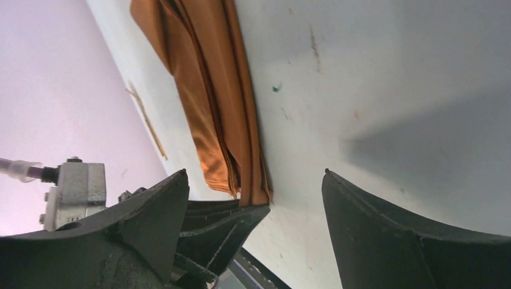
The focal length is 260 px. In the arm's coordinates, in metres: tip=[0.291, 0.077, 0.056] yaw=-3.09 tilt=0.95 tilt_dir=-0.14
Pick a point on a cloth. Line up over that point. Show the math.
Cloth: at (190, 27)
Spot straight below the gripper: (313, 142)
Gap right in the picture: about -0.143 m
Gap up in the picture: about 0.037 m
Picture right, in the arm's axes = (cos(yaw), sin(yaw)) = (cos(-3.09), sin(-3.09)) = (-0.999, -0.052)
Picture up, in the arm's axes = (-sin(yaw), cos(yaw)) = (0.052, -0.999)
Move = gap right * picture right + gap up * picture up = -0.143 * (-0.999, -0.052) + 0.037 * (0.052, -0.999) = (0.145, -0.030) m
Goal = tip + move = (0.291, 0.077) + (0.145, -0.030) = (0.436, 0.047) m
Distance to move = sqrt(0.145^2 + (-0.030)^2) = 0.148 m
Already lined up (within 0.02 m)? 0.148 >= 0.02, so no
